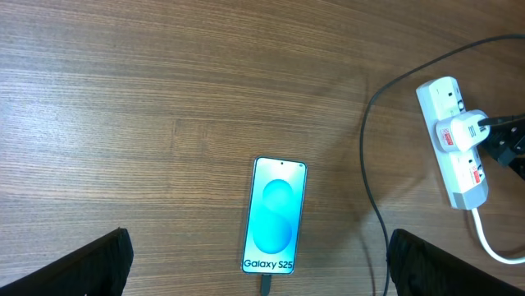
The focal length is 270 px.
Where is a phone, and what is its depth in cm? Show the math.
Pixel: (280, 175)
Endpoints: (267, 273), (282, 159)
Apparent size = sqrt((282 - 267)^2 + (273 - 159)^2) = 115 px
Real size ≈ 14.5 cm
Depth = focal length * real size / apparent size = 270 * 14.5 / 115 = 34.0 cm
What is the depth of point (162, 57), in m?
0.317
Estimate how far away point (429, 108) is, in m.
0.402
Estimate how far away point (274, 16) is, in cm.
35.5
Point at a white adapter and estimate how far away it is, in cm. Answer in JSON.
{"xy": [456, 134], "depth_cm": 36.4}
